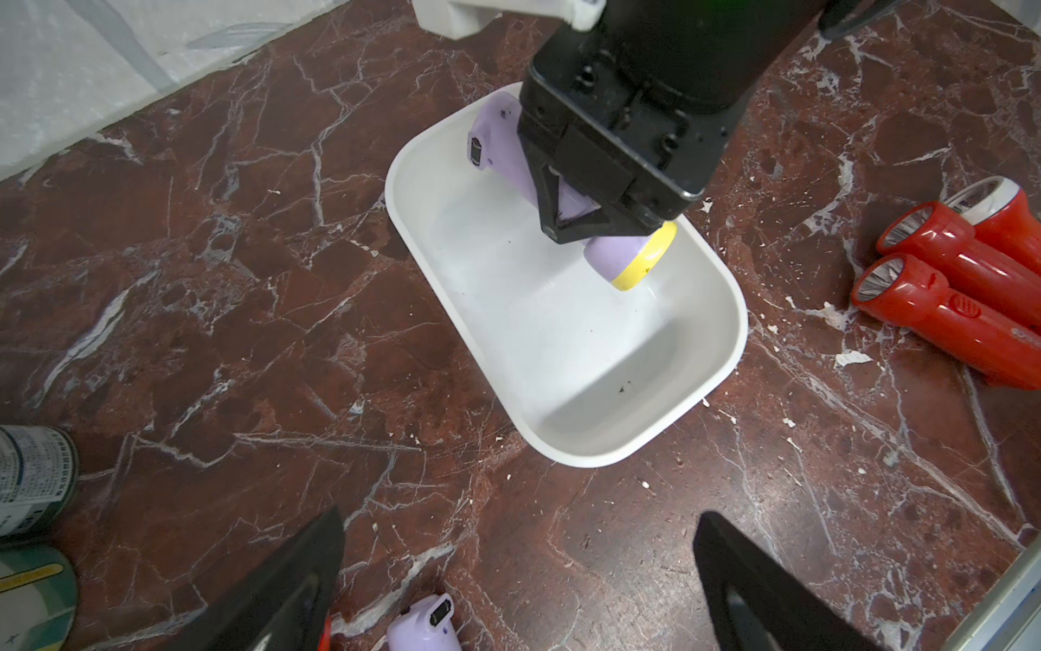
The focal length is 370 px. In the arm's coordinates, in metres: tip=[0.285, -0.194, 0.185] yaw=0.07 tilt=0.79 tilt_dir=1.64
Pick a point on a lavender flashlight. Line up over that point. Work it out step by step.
Lavender flashlight: at (625, 254)
Going straight down, the gripper lands at: (519, 481)
Error right in the picture ≈ 0.057 m
Error up in the picture ≈ 0.112 m
Picture right, in the arm's axes = (cos(yaw), sin(yaw)) = (cos(0.07), sin(0.07)) = (0.998, 0.070)
Picture up, in the arm's axes = (-sin(yaw), cos(yaw)) = (-0.070, 0.998)
Move = error right × picture right + error up × picture up = 0.057 × (0.998, 0.070) + 0.112 × (-0.070, 0.998) = (0.049, 0.116) m
Goal = tip + move = (0.285, -0.194) + (0.049, 0.116) = (0.334, -0.078) m
Distance to move = √(0.049² + 0.116²) = 0.126 m
Already lined up (within 0.02 m)? 0.126 ≥ 0.02, so no
